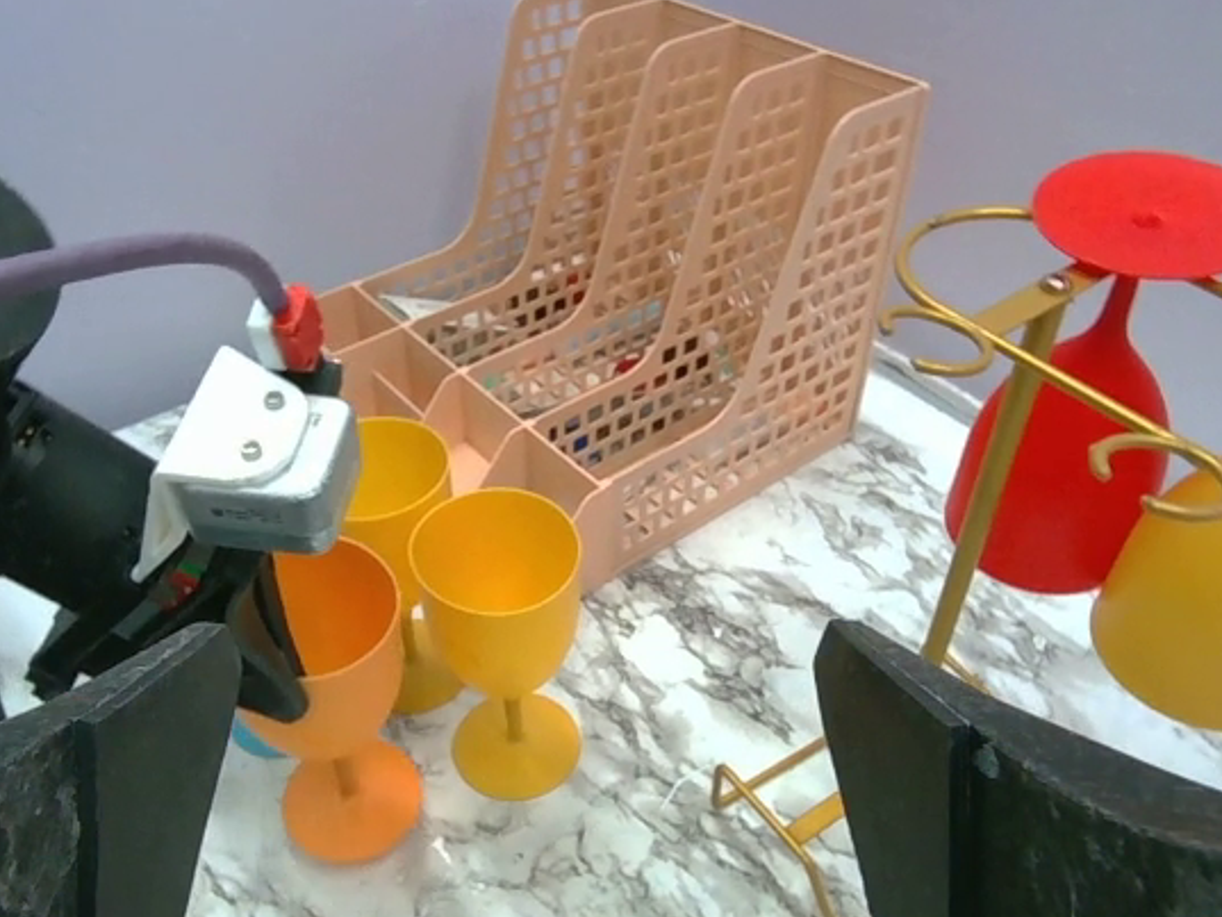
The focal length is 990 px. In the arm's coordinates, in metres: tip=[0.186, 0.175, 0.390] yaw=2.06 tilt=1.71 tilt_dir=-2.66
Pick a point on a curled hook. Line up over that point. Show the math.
Curled hook: at (1186, 451)
Going straight down, the gripper lands: below the picture
Gap right in the picture ≈ 0.170 m
Gap up in the picture ≈ 0.106 m
Picture right, in the arm's axes = (cos(yaw), sin(yaw)) = (cos(2.06), sin(2.06)) = (-0.470, 0.883)
Picture up, in the arm's axes = (-sin(yaw), cos(yaw)) = (-0.883, -0.470)
Move = gap right * picture right + gap up * picture up = 0.170 * (-0.470, 0.883) + 0.106 * (-0.883, -0.470) = (-0.173, 0.100) m
Goal = tip + move = (0.186, 0.175) + (-0.173, 0.100) = (0.013, 0.275) m
Length of the move = sqrt((-0.173)^2 + 0.100^2) = 0.200 m
Lined up before the move (within 0.02 m)? 0.200 >= 0.02, so no
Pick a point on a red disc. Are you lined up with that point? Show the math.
Red disc: at (1152, 215)
Going straight down, the gripper lands: below the picture
Gap right in the picture ≈ 0.204 m
Gap up in the picture ≈ 0.215 m
Picture right, in the arm's axes = (cos(yaw), sin(yaw)) = (cos(2.06), sin(2.06)) = (-0.470, 0.883)
Picture up, in the arm's axes = (-sin(yaw), cos(yaw)) = (-0.883, -0.470)
Move = gap right * picture right + gap up * picture up = 0.204 * (-0.470, 0.883) + 0.215 * (-0.883, -0.470) = (-0.286, 0.079) m
Goal = tip + move = (0.186, 0.175) + (-0.286, 0.079) = (-0.100, 0.254) m
Length of the move = sqrt((-0.286)^2 + 0.079^2) = 0.297 m
Lined up (within 0.02 m)? 0.297 >= 0.02, so no
